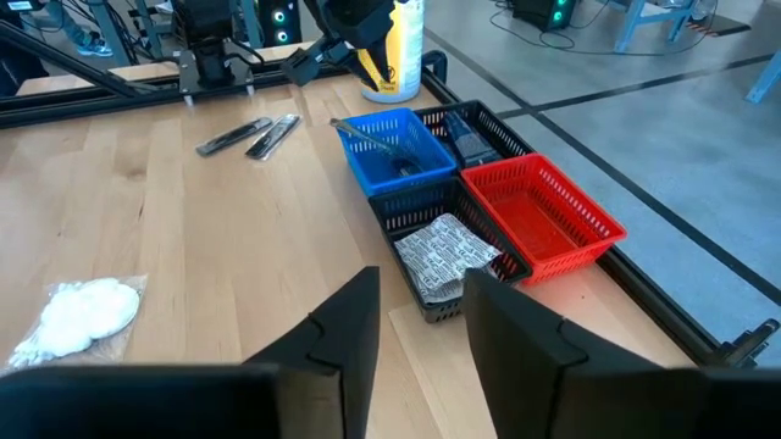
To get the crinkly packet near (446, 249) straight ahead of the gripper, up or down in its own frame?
Down
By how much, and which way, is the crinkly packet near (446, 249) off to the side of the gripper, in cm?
Right: 5.0 centimeters
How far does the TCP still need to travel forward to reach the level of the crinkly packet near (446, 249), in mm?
283 millimeters
